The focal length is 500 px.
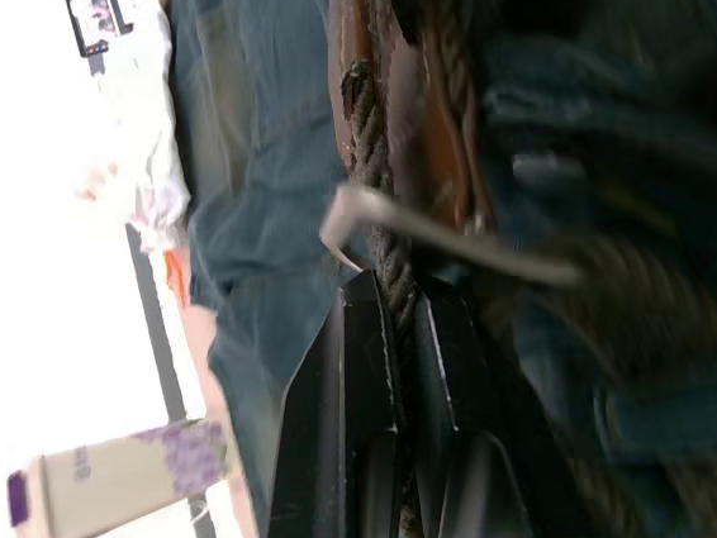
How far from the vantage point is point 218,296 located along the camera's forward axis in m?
0.34

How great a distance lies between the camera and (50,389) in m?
0.73

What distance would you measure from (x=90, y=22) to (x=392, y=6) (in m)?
0.90

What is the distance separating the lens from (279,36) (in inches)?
9.37

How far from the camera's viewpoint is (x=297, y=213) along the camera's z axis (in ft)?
0.79

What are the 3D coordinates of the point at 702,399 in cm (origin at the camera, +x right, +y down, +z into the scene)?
(6.6, 2.5, 9.7)

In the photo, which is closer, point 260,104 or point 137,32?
point 260,104

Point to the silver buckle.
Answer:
[452, 239]

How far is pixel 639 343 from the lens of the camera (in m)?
0.10

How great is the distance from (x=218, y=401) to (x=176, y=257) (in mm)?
170

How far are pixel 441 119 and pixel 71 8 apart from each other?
951mm

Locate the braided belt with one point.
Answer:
(370, 142)

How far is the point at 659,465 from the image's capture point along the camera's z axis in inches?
4.16

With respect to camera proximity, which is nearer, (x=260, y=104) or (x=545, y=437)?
(x=545, y=437)

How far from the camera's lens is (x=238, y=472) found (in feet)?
1.46

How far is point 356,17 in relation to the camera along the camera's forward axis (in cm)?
8.6

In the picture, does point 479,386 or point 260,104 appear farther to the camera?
point 260,104

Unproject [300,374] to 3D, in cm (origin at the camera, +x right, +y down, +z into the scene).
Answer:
(-0.8, 1.4, 6.7)

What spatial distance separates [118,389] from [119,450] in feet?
1.22
